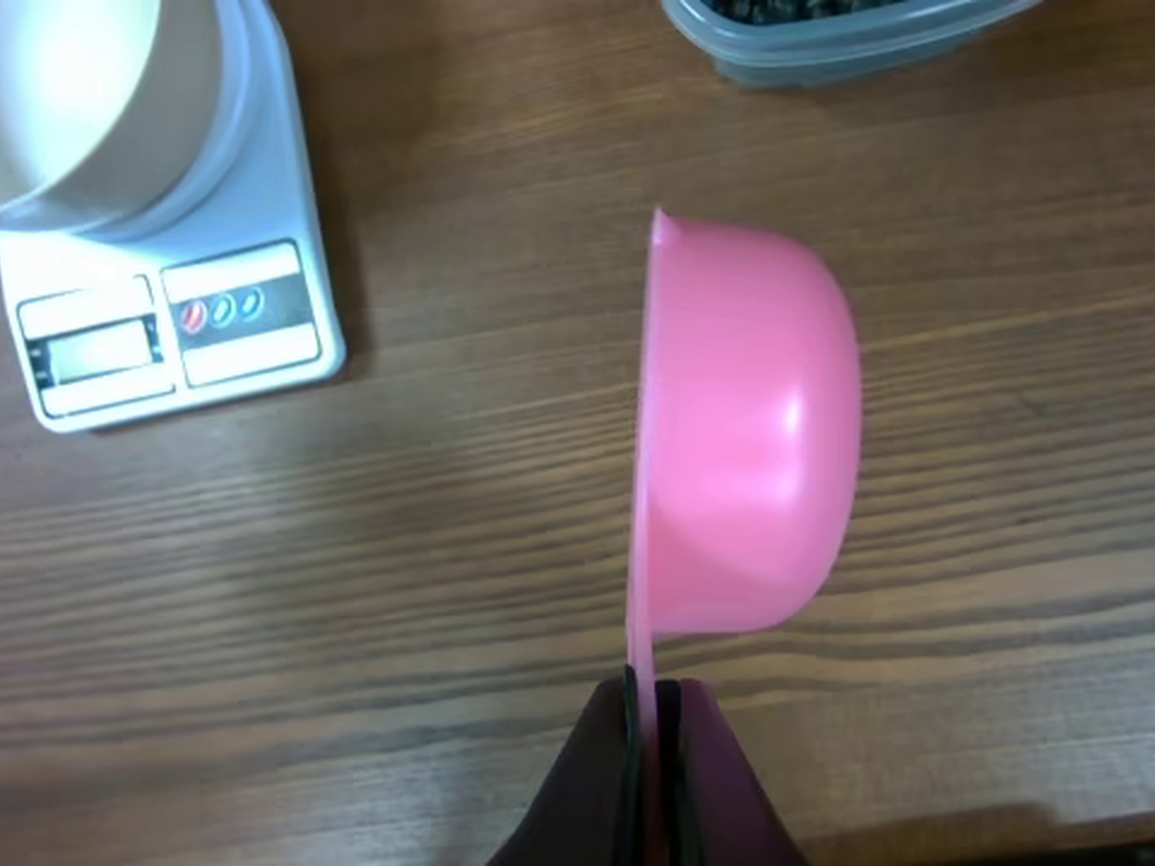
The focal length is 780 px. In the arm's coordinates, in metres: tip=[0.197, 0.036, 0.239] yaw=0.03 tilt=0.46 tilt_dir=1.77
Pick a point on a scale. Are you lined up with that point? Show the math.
Scale: at (167, 304)
Going straight down, the gripper lands at: (701, 524)
Gap right in the picture ≈ -0.242 m
Gap up in the picture ≈ 0.097 m
Picture right, in the arm's axes = (cos(yaw), sin(yaw)) = (cos(0.03), sin(0.03)) = (1.000, 0.030)
Picture up, in the arm's axes = (-sin(yaw), cos(yaw)) = (-0.030, 1.000)
Move = gap right × picture right + gap up × picture up = -0.242 × (1.000, 0.030) + 0.097 × (-0.030, 1.000) = (-0.245, 0.090) m
Goal = tip + move = (0.197, 0.036) + (-0.245, 0.090) = (-0.048, 0.126) m
Length of the move = √((-0.245)² + 0.090²) = 0.261 m
Lined up (within 0.02 m)? 0.261 ≥ 0.02, so no
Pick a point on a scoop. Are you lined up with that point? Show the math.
Scoop: at (749, 364)
Going straight down, the gripper lands at: (701, 524)
Gap right in the picture ≈ 0.011 m
Gap up in the picture ≈ 0.044 m
Picture right, in the arm's axes = (cos(yaw), sin(yaw)) = (cos(0.03), sin(0.03)) = (1.000, 0.030)
Picture up, in the arm's axes = (-sin(yaw), cos(yaw)) = (-0.030, 1.000)
Move = gap right × picture right + gap up × picture up = 0.011 × (1.000, 0.030) + 0.044 × (-0.030, 1.000) = (0.010, 0.044) m
Goal = tip + move = (0.197, 0.036) + (0.010, 0.044) = (0.207, 0.080) m
Length of the move = √(0.010² + 0.044²) = 0.045 m
Lined up (within 0.02 m)? 0.045 ≥ 0.02, so no
